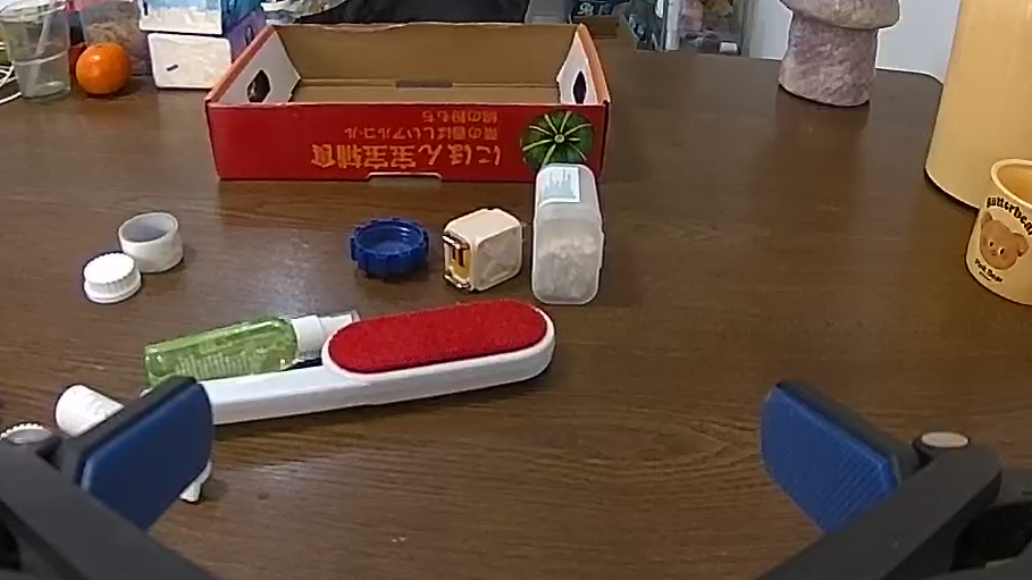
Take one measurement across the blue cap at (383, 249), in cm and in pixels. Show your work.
True span ≈ 5.3 cm
Endpoints: (350, 249), (428, 249)
Span in pixels = 428 - 350 = 78 px
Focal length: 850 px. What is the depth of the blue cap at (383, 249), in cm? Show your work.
Distance = focal length · true span / span in pixels = 850 · 5.3 / 78 = 57.8 cm
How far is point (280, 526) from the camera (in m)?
0.38
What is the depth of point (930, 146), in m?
0.73
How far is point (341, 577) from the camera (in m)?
0.35
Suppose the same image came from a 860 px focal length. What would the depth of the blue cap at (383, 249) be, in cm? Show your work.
Distance = focal length · true span / span in pixels = 860 · 5.3 / 78 = 58.4 cm
